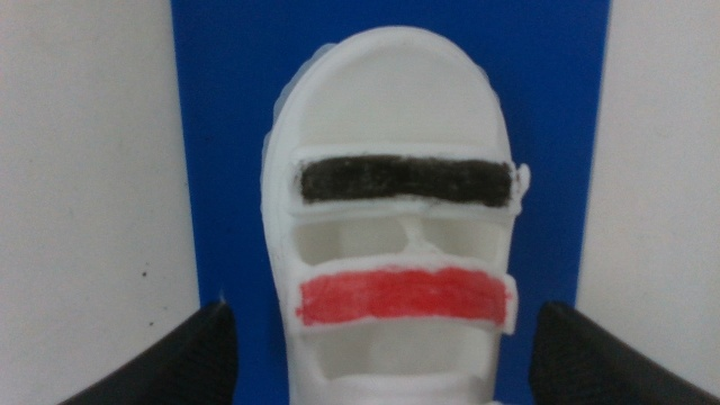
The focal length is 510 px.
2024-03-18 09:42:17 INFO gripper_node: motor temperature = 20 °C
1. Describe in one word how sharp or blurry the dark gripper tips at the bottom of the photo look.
Blurry
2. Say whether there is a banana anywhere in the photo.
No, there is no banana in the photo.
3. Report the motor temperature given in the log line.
The motor temperature in the log line is 20 °C.
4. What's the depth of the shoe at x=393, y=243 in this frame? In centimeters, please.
10.6
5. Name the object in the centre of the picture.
It is a white sandal-like shoe with straps across it.
